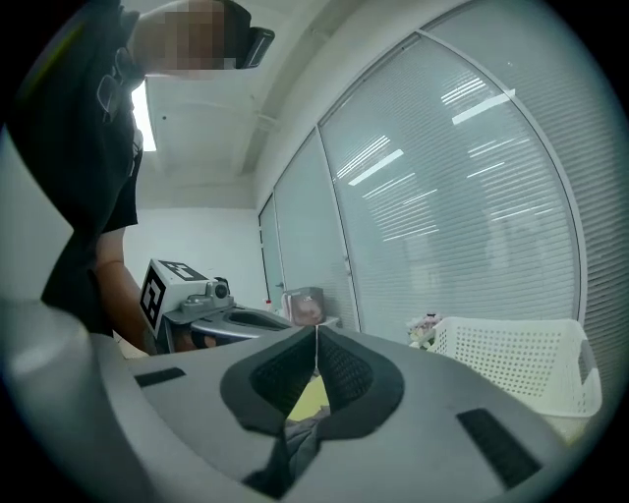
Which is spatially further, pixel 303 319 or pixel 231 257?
pixel 231 257

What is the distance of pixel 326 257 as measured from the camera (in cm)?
108.2

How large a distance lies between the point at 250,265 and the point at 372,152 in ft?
7.894

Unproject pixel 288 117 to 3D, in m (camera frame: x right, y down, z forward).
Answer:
(-0.336, -1.647, 1.470)

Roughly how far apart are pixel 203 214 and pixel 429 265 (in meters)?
3.099

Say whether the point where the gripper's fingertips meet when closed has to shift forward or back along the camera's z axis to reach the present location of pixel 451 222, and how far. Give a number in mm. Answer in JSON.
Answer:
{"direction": "forward", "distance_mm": 356}

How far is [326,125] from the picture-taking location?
987mm

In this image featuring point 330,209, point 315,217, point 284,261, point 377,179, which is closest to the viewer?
point 377,179

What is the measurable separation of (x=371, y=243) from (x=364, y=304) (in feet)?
1.208

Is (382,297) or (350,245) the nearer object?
(382,297)

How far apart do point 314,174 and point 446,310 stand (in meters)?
1.227

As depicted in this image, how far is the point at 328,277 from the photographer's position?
3.518 feet

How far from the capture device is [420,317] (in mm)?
435

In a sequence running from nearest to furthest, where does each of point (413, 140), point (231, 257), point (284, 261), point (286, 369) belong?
point (286, 369)
point (413, 140)
point (284, 261)
point (231, 257)

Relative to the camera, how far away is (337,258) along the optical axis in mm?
986

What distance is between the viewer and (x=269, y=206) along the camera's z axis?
2.087 m

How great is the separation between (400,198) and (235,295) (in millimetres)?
2574

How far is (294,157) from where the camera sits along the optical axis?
55.40 inches

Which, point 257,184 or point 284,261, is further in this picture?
point 257,184

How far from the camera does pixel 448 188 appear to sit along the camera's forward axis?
0.453 m

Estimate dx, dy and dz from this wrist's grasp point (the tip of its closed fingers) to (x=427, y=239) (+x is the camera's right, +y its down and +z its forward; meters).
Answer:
(0.485, -0.098, 0.443)

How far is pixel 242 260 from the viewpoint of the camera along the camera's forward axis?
2.402m

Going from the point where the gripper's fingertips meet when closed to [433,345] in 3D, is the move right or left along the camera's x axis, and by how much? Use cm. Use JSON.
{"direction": "right", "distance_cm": 30.8}

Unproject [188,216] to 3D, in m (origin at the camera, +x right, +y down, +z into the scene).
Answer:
(-2.262, -0.589, 2.134)

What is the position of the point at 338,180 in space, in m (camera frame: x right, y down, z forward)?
(0.155, -0.469, 0.942)

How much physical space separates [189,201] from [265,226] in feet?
5.284

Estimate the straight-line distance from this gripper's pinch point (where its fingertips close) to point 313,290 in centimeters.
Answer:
99.3
